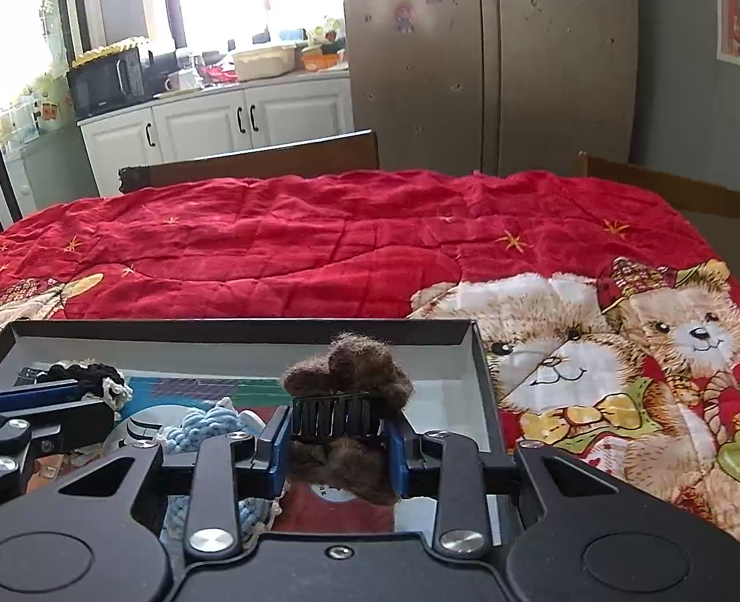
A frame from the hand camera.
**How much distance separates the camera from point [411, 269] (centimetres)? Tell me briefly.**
Roughly 32.2 centimetres.

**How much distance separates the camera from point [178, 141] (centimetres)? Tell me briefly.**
Roughly 162.7 centimetres.

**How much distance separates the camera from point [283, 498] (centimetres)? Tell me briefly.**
Roughly 16.9 centimetres.

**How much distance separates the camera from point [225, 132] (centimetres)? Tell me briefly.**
Roughly 160.1 centimetres.

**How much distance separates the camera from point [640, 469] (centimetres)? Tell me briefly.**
Roughly 16.7 centimetres.

